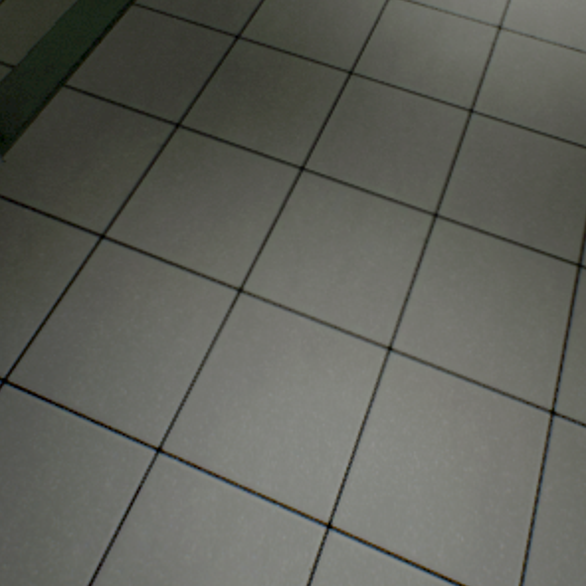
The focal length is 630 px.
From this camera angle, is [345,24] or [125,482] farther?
[345,24]

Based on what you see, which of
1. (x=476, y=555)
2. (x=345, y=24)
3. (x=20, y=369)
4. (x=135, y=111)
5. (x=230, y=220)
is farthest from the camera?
(x=345, y=24)

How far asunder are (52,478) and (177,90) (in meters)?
1.36

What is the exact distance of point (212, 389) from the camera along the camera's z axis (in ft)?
6.42

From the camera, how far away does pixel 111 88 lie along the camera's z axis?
2.39 metres

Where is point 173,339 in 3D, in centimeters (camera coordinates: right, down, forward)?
(-35, 12, 201)

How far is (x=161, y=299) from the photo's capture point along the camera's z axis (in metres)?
2.06

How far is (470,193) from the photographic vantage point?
2.19 m

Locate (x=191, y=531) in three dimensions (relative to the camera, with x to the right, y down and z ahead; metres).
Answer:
(-0.25, 0.58, 1.82)

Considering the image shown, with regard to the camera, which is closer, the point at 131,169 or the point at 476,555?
the point at 476,555

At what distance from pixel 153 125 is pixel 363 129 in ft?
2.57

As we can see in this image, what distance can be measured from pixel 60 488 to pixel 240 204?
959 millimetres

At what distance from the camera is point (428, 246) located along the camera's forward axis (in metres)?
2.11

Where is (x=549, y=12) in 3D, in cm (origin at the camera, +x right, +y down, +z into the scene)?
(113, -123, 252)

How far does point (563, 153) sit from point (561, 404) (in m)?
0.92

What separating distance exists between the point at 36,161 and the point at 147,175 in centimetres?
40

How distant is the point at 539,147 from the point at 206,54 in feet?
4.46

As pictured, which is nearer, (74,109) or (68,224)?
(68,224)

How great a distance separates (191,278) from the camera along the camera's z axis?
6.85 feet

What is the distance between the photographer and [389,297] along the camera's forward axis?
2.05 m

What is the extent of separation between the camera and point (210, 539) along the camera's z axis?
182 cm

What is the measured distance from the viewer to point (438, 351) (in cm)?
198

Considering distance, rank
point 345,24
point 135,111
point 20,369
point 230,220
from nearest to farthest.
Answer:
point 20,369
point 230,220
point 135,111
point 345,24
